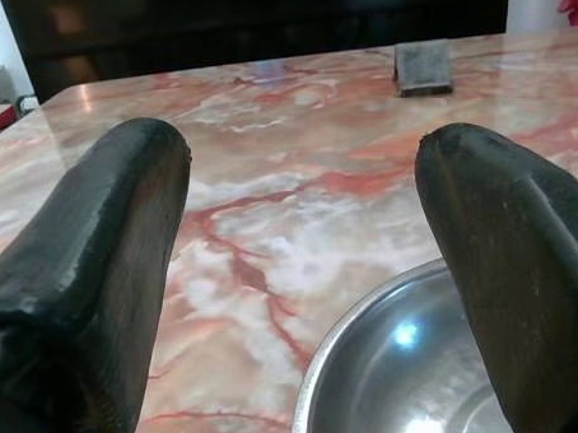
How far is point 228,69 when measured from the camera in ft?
2.414

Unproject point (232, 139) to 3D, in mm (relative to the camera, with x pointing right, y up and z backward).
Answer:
(-53, 71, -479)

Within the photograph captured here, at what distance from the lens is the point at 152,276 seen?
76mm

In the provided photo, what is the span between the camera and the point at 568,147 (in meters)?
0.378

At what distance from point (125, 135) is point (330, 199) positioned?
27.2 centimetres

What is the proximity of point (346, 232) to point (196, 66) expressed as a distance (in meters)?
0.831

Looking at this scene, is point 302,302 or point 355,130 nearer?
point 302,302

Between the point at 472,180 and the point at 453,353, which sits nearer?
the point at 472,180

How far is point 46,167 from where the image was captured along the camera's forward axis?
482mm

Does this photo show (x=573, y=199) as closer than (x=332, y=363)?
Yes

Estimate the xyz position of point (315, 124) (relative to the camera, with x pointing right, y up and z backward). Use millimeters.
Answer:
(24, 88, -490)

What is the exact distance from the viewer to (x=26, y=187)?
1.454ft

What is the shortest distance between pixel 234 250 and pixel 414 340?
142mm

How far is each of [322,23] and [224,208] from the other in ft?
2.458

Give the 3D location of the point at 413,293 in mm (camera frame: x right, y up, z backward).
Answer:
(48, -29, -197)

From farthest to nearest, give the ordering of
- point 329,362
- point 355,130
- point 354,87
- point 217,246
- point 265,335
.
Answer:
point 354,87 → point 355,130 → point 217,246 → point 265,335 → point 329,362

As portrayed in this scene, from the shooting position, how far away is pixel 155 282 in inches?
3.06

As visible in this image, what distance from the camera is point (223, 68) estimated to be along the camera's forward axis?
742mm

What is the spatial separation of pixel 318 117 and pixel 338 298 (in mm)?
286

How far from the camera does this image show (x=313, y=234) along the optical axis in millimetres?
310

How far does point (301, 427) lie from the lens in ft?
0.490

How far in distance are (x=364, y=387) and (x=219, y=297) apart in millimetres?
110

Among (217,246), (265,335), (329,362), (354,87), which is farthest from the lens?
(354,87)
